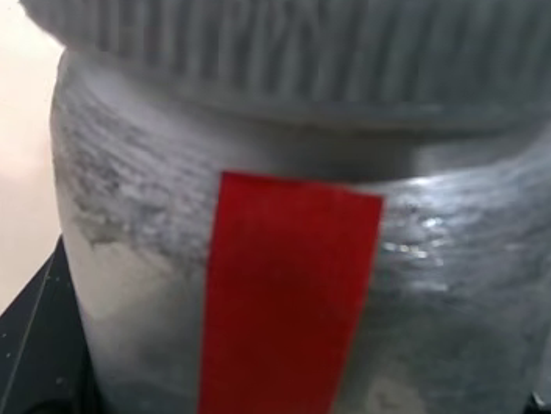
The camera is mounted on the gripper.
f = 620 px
Pixel column 284, row 11 sits 1.8 inches from the camera.
Relative to the camera, pixel column 305, row 202 sits at a depth of 2.1 inches.
The distance from the camera to pixel column 506, row 21 is 1.9 inches.
The scene depth at pixel column 548, row 364 is 2.6 inches.
From pixel column 83, row 369 to pixel column 305, row 202 it is 1.1 inches.
The photo places pixel column 10, row 317 at a depth of 2.6 inches.
